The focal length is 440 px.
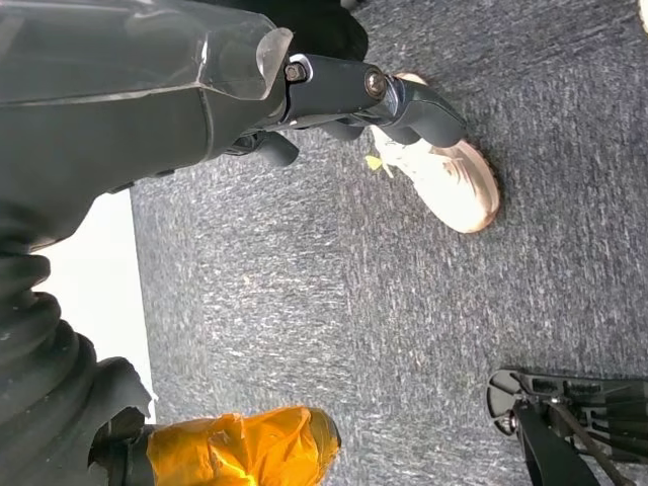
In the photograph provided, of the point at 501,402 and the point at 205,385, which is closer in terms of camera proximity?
the point at 501,402

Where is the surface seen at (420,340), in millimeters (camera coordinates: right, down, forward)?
(148, 149, 659)

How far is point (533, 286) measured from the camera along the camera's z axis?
1.782 feet

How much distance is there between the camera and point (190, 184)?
1042 mm

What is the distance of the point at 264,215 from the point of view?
87.7 cm

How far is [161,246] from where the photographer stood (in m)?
1.147

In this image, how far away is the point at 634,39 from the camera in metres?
0.453

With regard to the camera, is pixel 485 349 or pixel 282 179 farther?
pixel 282 179

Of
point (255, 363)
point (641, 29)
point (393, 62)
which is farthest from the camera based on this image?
point (255, 363)

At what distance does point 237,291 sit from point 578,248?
0.671m

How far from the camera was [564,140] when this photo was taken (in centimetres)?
50.7

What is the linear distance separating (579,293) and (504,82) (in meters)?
0.281

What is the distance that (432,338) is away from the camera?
64.6 centimetres

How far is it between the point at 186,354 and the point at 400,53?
33.71 inches

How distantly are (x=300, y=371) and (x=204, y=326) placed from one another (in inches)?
12.67

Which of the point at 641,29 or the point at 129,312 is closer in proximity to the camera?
the point at 641,29

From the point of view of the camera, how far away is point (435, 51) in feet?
1.984

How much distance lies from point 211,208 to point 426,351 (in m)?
0.588

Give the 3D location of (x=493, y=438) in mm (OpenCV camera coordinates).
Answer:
(237, 273, 595)

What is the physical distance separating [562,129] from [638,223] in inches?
5.43

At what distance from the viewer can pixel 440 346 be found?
0.637 meters

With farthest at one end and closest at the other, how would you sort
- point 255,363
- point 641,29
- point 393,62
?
point 255,363 → point 393,62 → point 641,29

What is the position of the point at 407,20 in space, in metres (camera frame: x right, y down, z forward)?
(0.123, -0.327, 0.630)
